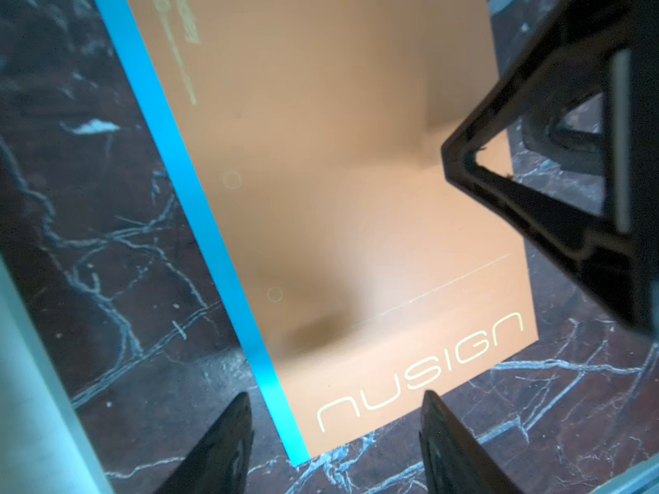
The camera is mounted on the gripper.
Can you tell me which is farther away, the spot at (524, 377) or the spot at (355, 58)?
spot at (524, 377)
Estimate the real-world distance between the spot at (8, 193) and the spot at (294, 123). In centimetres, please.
10.6
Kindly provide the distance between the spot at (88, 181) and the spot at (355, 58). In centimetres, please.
11.4
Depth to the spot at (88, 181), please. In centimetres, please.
10.6
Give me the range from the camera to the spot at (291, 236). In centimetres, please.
12.3
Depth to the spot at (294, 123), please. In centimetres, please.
11.6
